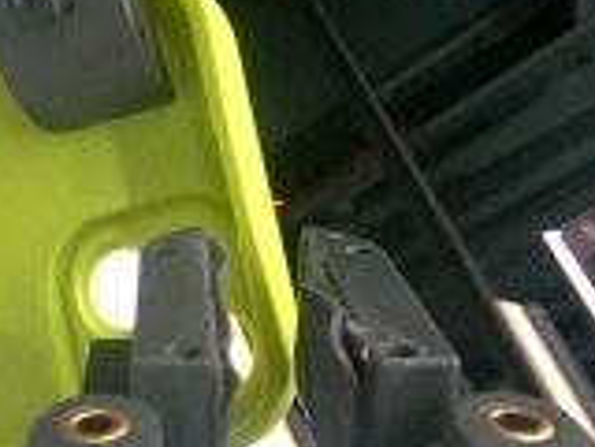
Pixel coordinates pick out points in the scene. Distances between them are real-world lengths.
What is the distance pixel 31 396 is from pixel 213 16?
7.1 cm

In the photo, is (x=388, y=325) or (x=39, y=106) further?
(x=39, y=106)

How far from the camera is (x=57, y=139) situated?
13.4cm

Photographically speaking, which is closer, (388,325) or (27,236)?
(388,325)

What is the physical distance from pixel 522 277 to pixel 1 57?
2.017 metres

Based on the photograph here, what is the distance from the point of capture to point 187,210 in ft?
0.425

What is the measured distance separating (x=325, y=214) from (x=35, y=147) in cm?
151.6

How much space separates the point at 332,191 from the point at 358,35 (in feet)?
1.023

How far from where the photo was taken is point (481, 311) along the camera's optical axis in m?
1.176

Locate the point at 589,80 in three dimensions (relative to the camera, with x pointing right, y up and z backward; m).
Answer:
(0.693, 0.344, -2.079)

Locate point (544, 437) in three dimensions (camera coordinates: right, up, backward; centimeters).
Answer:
(2.0, -1.8, -7.0)

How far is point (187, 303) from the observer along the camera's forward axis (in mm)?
83

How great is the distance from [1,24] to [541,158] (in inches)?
81.20

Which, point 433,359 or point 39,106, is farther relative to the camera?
point 39,106

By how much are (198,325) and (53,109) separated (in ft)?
0.194

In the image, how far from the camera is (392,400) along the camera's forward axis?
76 mm

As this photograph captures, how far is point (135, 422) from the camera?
0.219 ft

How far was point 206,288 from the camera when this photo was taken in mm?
87

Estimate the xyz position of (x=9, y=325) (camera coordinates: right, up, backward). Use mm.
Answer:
(-51, -18, -136)

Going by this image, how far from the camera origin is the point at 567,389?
4.704 feet

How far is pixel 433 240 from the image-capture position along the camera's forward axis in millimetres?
1214
